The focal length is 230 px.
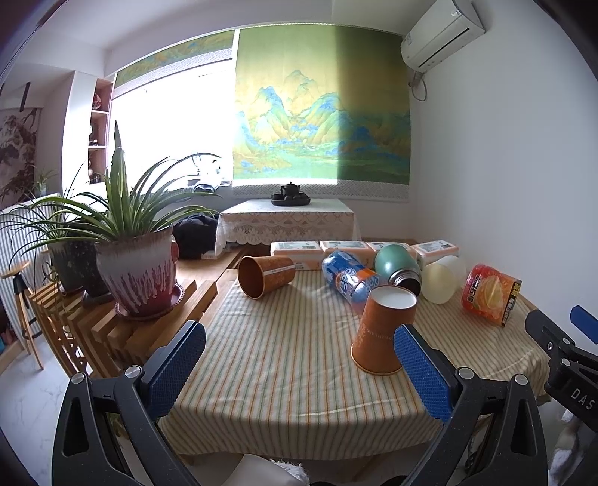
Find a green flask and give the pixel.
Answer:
(398, 267)

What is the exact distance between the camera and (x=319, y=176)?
1747mm

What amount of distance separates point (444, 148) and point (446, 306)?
1.437 metres

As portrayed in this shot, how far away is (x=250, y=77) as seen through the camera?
1451 mm

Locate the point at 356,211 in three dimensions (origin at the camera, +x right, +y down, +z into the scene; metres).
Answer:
(0.460, -0.352, 1.836)

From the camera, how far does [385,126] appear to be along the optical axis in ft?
5.151

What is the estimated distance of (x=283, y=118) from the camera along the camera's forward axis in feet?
5.205

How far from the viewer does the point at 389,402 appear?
0.186 m

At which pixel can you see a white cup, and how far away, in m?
[443, 278], 0.339 m

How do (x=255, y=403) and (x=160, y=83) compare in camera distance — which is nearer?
(x=255, y=403)

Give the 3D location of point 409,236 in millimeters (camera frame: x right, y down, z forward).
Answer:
(972, -159, 1890)

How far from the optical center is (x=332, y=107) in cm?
153.9

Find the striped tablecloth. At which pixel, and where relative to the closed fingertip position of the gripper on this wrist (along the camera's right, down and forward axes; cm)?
(284, 358), offset (-1.9, 8.9, 12.4)

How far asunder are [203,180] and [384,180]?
1.536 meters

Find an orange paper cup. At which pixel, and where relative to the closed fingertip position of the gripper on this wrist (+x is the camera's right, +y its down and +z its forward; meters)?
(381, 331), offset (0.083, 0.043, 0.086)

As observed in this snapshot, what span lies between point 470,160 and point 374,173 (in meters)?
0.832

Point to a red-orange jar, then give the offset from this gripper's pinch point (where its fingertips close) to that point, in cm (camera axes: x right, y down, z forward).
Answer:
(489, 294), offset (29.5, 2.7, 13.5)

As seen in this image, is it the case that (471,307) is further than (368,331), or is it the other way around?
(471,307)

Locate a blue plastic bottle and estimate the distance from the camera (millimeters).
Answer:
(349,278), 349 millimeters

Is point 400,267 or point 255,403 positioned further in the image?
point 400,267

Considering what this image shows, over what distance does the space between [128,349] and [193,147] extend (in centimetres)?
254.4

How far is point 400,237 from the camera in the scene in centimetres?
189.7

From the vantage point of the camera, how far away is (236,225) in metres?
1.191
